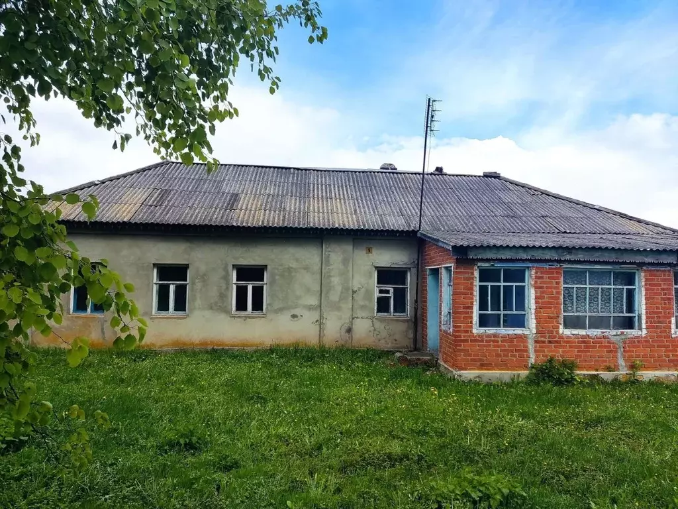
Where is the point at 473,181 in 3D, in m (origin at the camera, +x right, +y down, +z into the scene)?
(4.77, -2.58, 15.67)

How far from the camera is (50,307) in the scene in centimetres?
168

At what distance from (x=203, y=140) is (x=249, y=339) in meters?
9.43

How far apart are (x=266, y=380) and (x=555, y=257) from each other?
19.3 ft

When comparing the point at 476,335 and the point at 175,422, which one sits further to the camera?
the point at 476,335

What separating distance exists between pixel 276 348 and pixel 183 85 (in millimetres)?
9470

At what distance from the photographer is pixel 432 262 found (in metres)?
10.2

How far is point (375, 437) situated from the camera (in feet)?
17.6

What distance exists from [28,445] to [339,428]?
11.5 ft

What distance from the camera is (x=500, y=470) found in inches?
180

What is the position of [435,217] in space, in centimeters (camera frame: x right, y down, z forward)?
(267, -102, 1220)

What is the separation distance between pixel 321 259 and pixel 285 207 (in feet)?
6.36

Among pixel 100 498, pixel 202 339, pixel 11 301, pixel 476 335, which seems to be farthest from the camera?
pixel 202 339

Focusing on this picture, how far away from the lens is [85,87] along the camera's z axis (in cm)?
211

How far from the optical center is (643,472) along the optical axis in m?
4.52

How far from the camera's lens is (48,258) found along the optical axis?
4.83 ft

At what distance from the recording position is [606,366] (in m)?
8.45

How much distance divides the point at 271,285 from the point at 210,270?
1.56 m

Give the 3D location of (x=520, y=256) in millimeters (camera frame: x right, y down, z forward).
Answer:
(3412, 44, 8305)

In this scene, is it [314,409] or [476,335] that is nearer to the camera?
[314,409]

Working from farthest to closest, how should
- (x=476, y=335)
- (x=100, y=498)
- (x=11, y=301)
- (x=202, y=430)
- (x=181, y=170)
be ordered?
(x=181, y=170) → (x=476, y=335) → (x=202, y=430) → (x=100, y=498) → (x=11, y=301)

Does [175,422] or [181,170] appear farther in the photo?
[181,170]

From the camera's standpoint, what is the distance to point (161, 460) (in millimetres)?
4621
